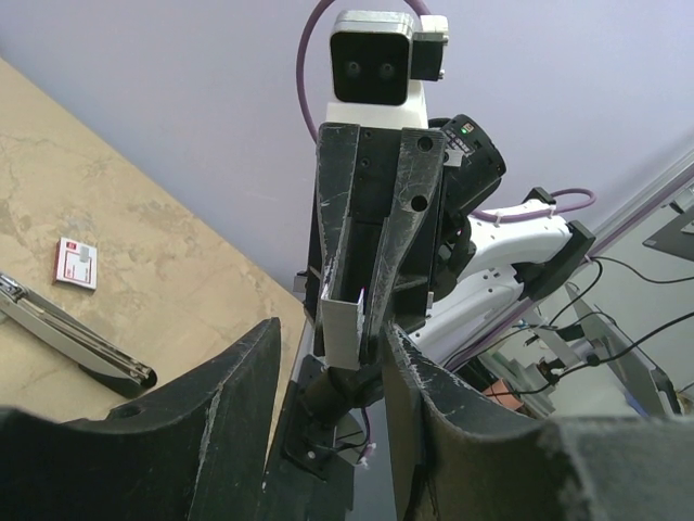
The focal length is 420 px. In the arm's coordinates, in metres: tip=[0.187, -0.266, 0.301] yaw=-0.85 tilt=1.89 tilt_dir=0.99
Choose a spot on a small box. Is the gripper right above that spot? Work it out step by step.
Small box: at (76, 257)
Where the gripper would land: (330, 333)
Gap right in the picture ~ -0.160 m
Gap up in the picture ~ 0.308 m
Picture right, in the arm's axes = (cos(yaw), sin(yaw)) = (cos(-0.85), sin(-0.85)) = (0.660, -0.751)
Picture up, in the arm's axes = (-sin(yaw), cos(yaw)) = (0.751, 0.660)
Move = gap right * picture right + gap up * picture up = -0.160 * (0.660, -0.751) + 0.308 * (0.751, 0.660) = (0.126, 0.323) m
Goal = tip + move = (0.187, -0.266) + (0.126, 0.323) = (0.313, 0.057) m
Length of the move = sqrt(0.126**2 + 0.323**2) = 0.347 m
Lined up (within 0.02 m)? 0.347 >= 0.02, so no
